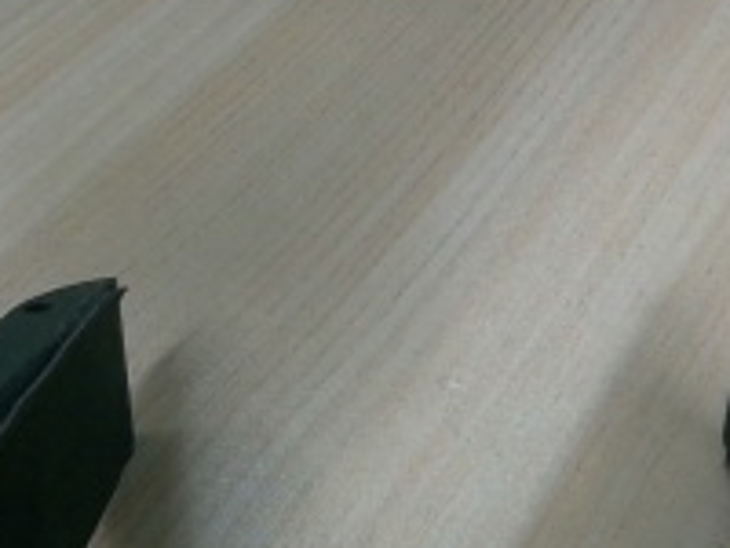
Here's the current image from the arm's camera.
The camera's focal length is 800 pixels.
(1) Find the depth of pixel column 403, row 421. (Unit: mm)
Solution: approx. 106 mm
(2) How far does the camera sit from pixel column 191, row 140, in mm?
Solution: approx. 128 mm
(3) Depth to pixel column 56, row 473, please. (Unit: mm)
Solution: approx. 73 mm
(4) What's the 3D distance pixel column 381, row 535 to pixel column 403, row 421, in mm?
Solution: approx. 15 mm
